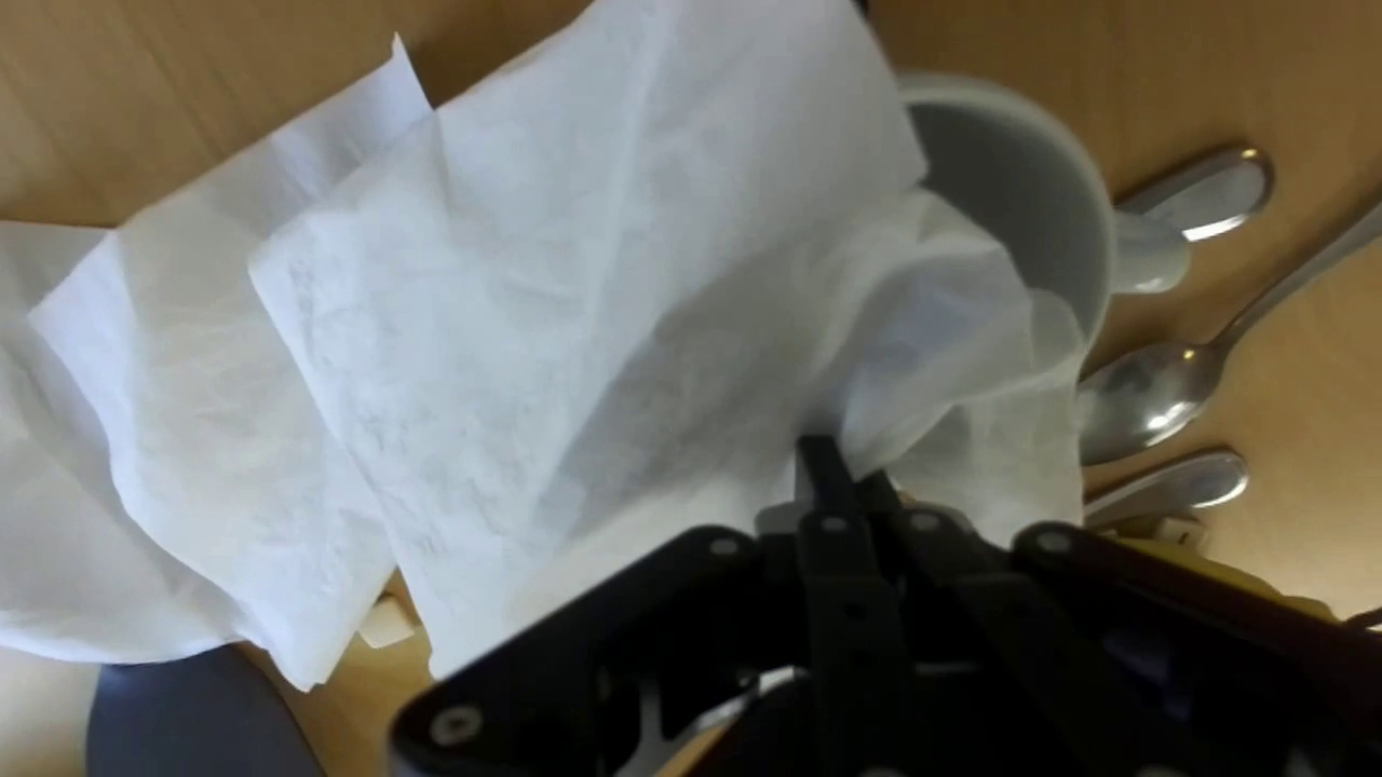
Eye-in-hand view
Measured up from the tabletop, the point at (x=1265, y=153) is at 0.0 in.
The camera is 9.7 in above the tabletop.
